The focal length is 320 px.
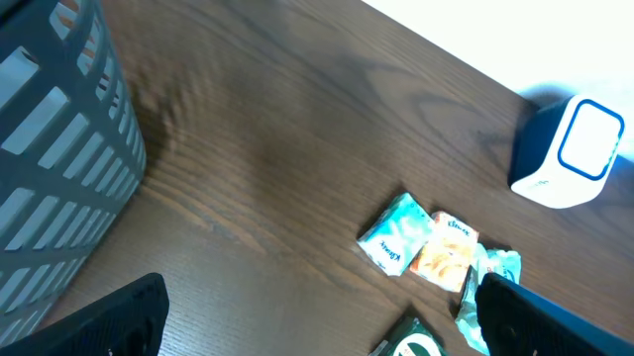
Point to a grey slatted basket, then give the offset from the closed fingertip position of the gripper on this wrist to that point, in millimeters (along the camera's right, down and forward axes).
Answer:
[50,148], offset (-119, -47, 47)

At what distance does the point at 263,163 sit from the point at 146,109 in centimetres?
13.0

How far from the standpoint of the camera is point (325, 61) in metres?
0.395

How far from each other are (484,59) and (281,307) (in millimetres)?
413

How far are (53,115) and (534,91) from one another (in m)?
0.538

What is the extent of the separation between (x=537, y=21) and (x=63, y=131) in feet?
1.515

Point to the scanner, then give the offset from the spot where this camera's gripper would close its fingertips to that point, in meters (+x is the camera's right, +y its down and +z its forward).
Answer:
[569, 153], offset (0.293, -0.063, 0.277)

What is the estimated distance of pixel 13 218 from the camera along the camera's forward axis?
14.2 cm

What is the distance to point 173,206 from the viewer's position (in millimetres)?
312

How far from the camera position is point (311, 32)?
1.312 feet

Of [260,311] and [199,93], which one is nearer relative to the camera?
[260,311]

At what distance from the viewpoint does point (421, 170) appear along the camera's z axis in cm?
39.5

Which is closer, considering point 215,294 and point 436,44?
point 215,294

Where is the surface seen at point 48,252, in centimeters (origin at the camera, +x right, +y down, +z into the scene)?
(-16.5, 4.5, 19.3)

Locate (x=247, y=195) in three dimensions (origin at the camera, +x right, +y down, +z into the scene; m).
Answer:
(-0.075, 0.017, 0.333)

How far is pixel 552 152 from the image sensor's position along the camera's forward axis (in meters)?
0.371

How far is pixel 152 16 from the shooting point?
13.83 inches

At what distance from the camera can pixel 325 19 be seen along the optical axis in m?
0.409

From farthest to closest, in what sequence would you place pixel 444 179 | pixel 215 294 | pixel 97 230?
pixel 444 179 > pixel 215 294 > pixel 97 230
